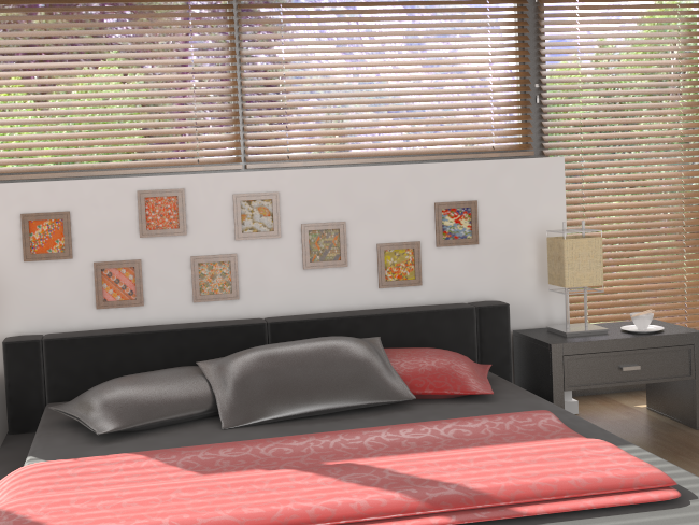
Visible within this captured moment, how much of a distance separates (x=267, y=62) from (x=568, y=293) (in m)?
1.77

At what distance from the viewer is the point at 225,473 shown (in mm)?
2690

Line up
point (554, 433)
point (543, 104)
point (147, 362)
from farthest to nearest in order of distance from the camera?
1. point (543, 104)
2. point (147, 362)
3. point (554, 433)

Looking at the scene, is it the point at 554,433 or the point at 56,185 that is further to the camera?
the point at 56,185

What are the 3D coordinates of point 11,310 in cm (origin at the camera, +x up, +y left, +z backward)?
(-20, 142, -393)

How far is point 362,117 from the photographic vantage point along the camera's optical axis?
449cm

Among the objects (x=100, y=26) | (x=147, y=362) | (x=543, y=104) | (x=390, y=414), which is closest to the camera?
(x=390, y=414)

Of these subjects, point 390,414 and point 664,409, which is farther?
point 664,409

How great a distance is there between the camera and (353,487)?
8.06 feet

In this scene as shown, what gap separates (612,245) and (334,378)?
6.65ft

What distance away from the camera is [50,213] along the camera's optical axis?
12.9 feet

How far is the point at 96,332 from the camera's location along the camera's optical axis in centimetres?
386

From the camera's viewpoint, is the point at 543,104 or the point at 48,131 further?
the point at 543,104

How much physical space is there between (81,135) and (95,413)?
1.47 metres

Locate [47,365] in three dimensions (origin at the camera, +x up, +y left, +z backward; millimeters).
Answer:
(-415, 1216, -3796)

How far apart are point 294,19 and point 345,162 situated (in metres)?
0.71

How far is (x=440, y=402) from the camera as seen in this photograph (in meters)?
3.55

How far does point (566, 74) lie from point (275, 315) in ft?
6.13

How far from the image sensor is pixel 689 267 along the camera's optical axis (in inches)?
197

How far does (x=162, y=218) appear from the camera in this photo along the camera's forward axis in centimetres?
404

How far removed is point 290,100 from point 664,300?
7.03 feet

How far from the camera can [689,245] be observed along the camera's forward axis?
492cm

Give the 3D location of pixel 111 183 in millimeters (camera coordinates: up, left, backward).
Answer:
(334, 1008, -3982)
